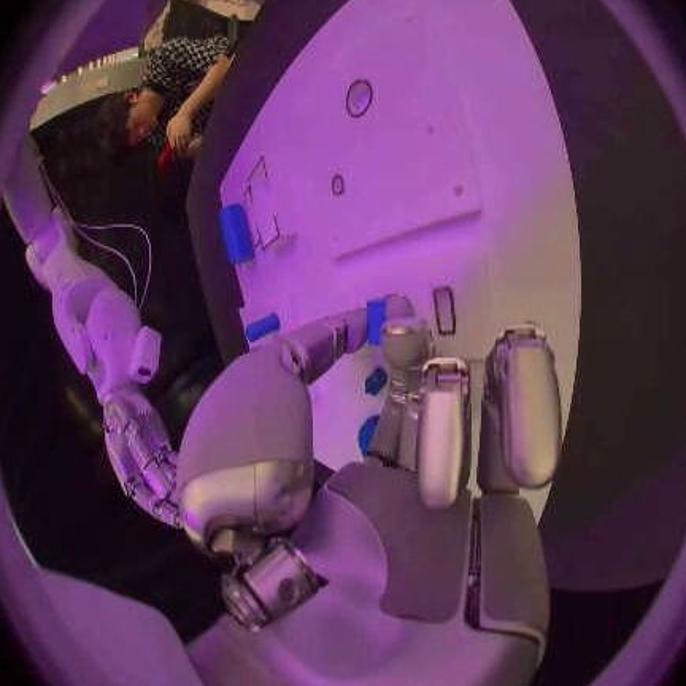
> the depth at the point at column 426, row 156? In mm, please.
98 mm
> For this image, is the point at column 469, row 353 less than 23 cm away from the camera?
yes
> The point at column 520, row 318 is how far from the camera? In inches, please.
3.6 in
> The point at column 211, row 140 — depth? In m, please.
0.281 m
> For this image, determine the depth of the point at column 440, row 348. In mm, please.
128 mm
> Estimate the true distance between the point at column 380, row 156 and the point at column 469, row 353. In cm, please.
11.3 cm
